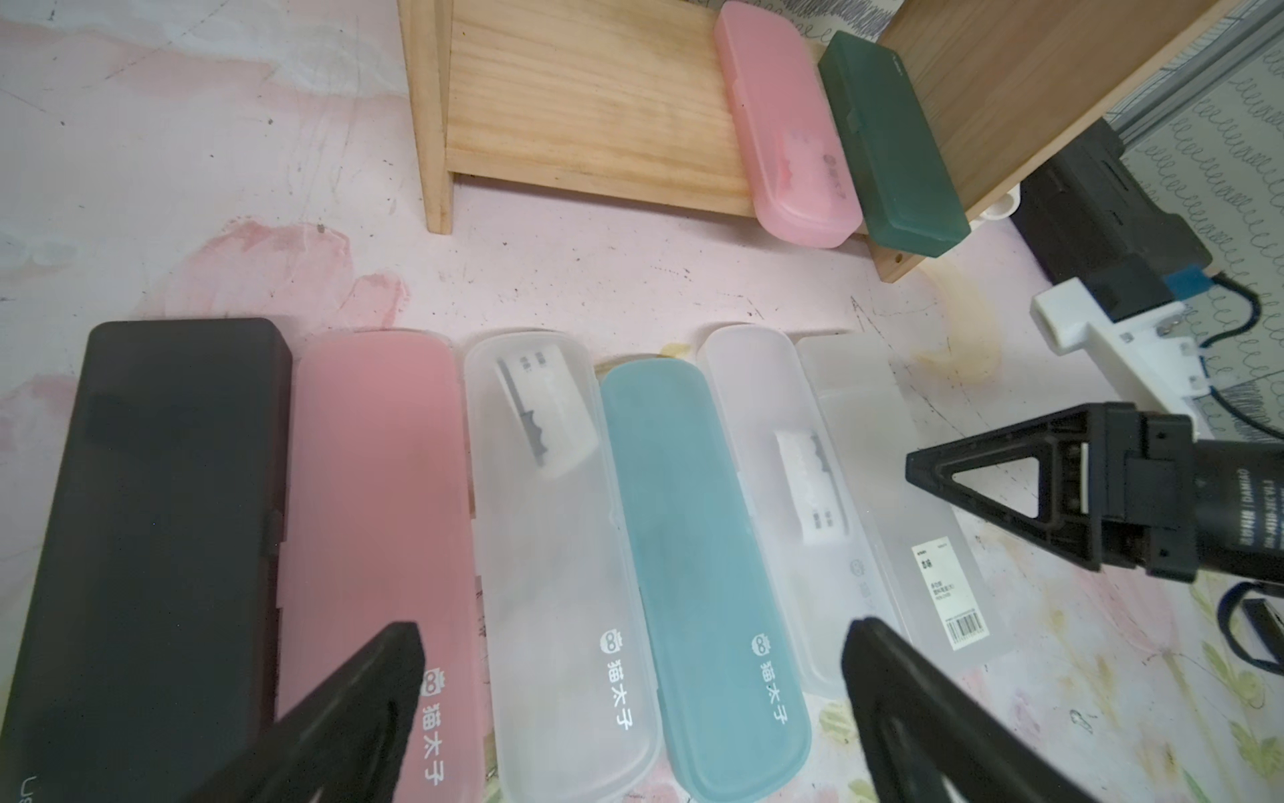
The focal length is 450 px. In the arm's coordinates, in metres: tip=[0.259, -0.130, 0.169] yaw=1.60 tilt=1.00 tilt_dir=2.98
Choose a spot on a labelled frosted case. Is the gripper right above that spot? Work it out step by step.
Labelled frosted case: at (572, 673)
Going straight down, the gripper lands at: (551, 650)
Offset right in the picture: about 0.011 m
Offset up in the picture: about -0.009 m
Picture right, in the arm's axes = (cos(yaw), sin(yaw)) = (cos(1.60), sin(1.60)) = (-0.029, 1.000)
Picture up, in the arm's axes = (-sin(yaw), cos(yaw)) = (-1.000, -0.029)
Move = offset right * picture right + offset up * picture up = 0.011 * (-0.029, 1.000) + (-0.009) * (-1.000, -0.029) = (0.009, 0.011) m
Goal = tip + move = (0.259, -0.130) + (0.009, 0.011) = (0.268, -0.119) m
Distance to move = sqrt(0.009^2 + 0.011^2) = 0.014 m
Lined up (within 0.02 m)? 0.014 < 0.02, so yes
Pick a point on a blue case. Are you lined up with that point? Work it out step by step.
Blue case: at (733, 709)
Going straight down, the gripper lands at: (551, 650)
Offset right in the picture: about 0.093 m
Offset up in the picture: about -0.025 m
Picture right, in the arm's axes = (cos(yaw), sin(yaw)) = (cos(1.60), sin(1.60)) = (-0.029, 1.000)
Picture up, in the arm's axes = (-sin(yaw), cos(yaw)) = (-1.000, -0.029)
Move = offset right * picture right + offset up * picture up = 0.093 * (-0.029, 1.000) + (-0.025) * (-1.000, -0.029) = (0.022, 0.094) m
Goal = tip + move = (0.259, -0.130) + (0.022, 0.094) = (0.281, -0.036) m
Distance to move = sqrt(0.022^2 + 0.094^2) = 0.097 m
Lined up (within 0.02 m)? 0.097 >= 0.02, so no
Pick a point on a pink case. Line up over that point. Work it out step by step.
Pink case: at (791, 148)
Going straight down, the gripper lands at: (551, 650)
Offset right in the picture: about 0.128 m
Offset up in the picture: about 0.280 m
Picture right, in the arm's axes = (cos(yaw), sin(yaw)) = (cos(1.60), sin(1.60)) = (-0.029, 1.000)
Picture up, in the arm's axes = (-sin(yaw), cos(yaw)) = (-1.000, -0.029)
Move = offset right * picture right + offset up * picture up = 0.128 * (-0.029, 1.000) + 0.280 * (-1.000, -0.029) = (-0.284, 0.120) m
Goal = tip + move = (0.259, -0.130) + (-0.284, 0.120) = (-0.025, -0.010) m
Distance to move = sqrt((-0.284)^2 + 0.120^2) = 0.308 m
Lined up to begin with (within 0.02 m)? 0.308 >= 0.02, so no
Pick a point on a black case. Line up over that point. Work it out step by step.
Black case: at (144, 676)
Going straight down, the gripper lands at: (551, 650)
Offset right in the picture: about -0.149 m
Offset up in the picture: about -0.009 m
Picture right, in the arm's axes = (cos(yaw), sin(yaw)) = (cos(1.60), sin(1.60)) = (-0.029, 1.000)
Picture up, in the arm's axes = (-sin(yaw), cos(yaw)) = (-1.000, -0.029)
Move = offset right * picture right + offset up * picture up = -0.149 * (-0.029, 1.000) + (-0.009) * (-1.000, -0.029) = (0.013, -0.149) m
Goal = tip + move = (0.259, -0.130) + (0.013, -0.149) = (0.272, -0.279) m
Distance to move = sqrt(0.013^2 + (-0.149)^2) = 0.150 m
Lined up to begin with (within 0.02 m)? 0.150 >= 0.02, so no
